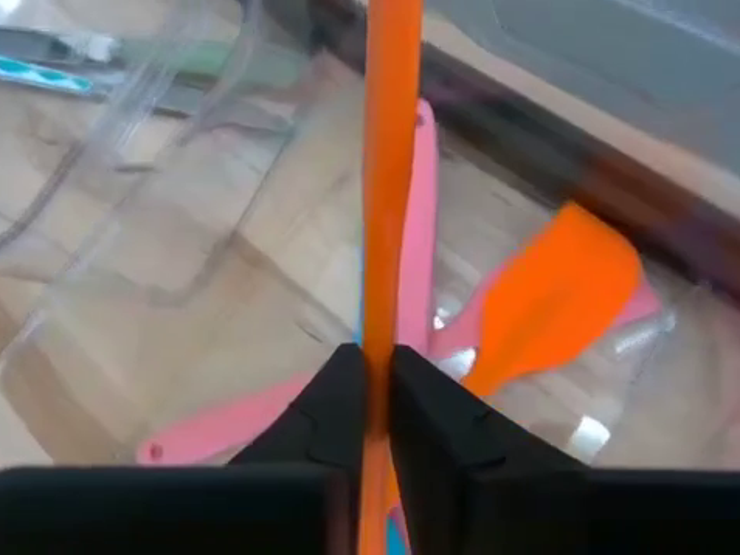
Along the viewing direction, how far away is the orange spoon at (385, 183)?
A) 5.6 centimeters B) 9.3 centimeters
B)
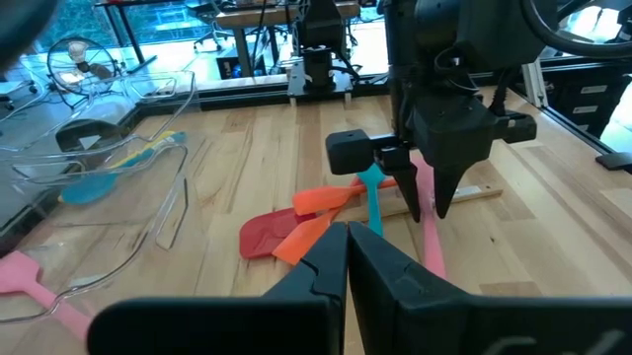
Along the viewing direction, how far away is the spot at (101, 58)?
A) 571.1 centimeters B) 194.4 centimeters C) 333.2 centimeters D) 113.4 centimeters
C)
